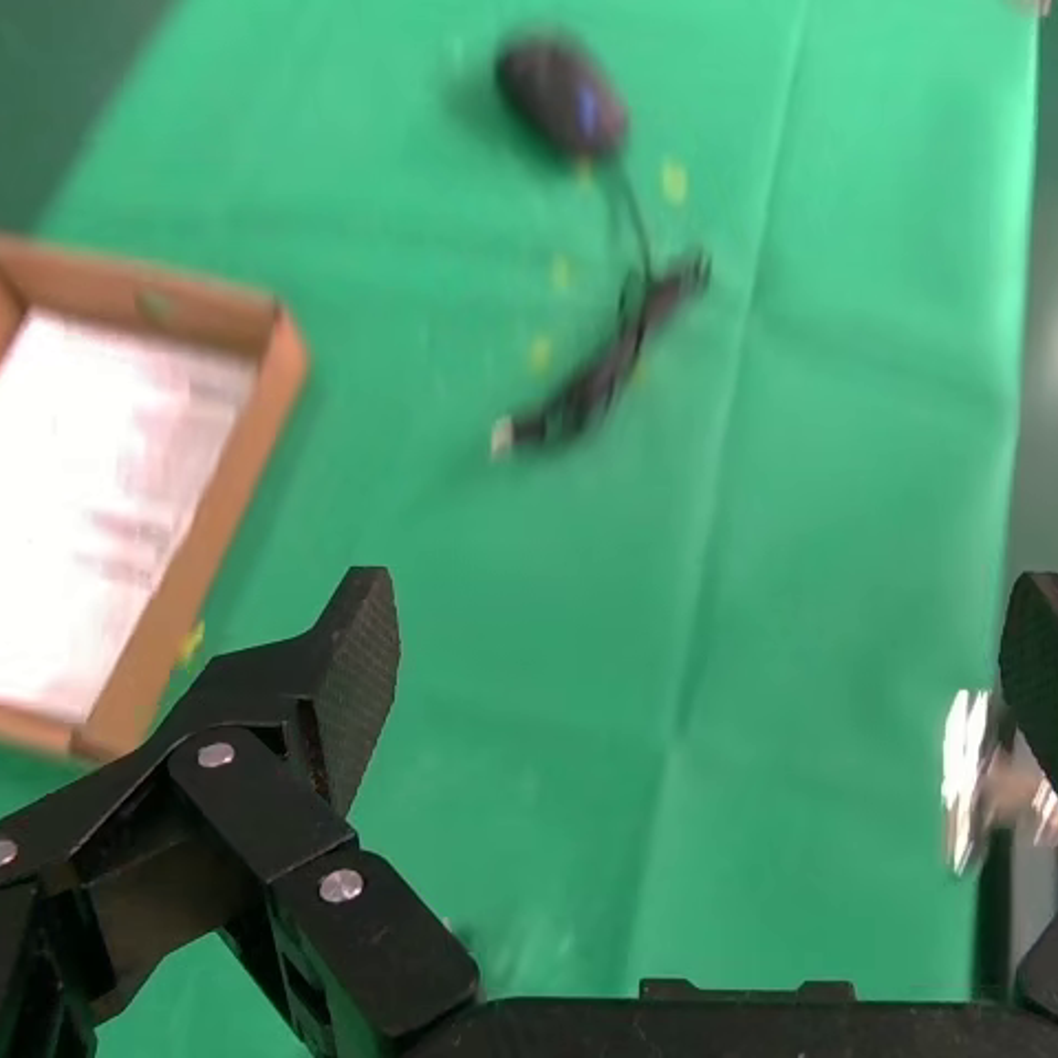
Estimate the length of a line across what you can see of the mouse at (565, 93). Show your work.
Actual span ≈ 5.7 cm
Edges: (531, 128), (597, 62)
Span in pixels = sqrt((597 - 531)^2 + (128 - 62)^2) = 93 px
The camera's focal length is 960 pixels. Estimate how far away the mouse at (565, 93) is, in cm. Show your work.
Depth = focal length * actual span / span in pixels = 960 * 5.7 / 93 = 58.8 cm
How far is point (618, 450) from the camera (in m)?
0.507
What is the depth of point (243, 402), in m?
0.509
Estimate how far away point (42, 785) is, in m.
0.431
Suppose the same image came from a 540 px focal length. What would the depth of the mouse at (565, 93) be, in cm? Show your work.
Depth = focal length * actual span / span in pixels = 540 * 5.7 / 93 = 33.1 cm
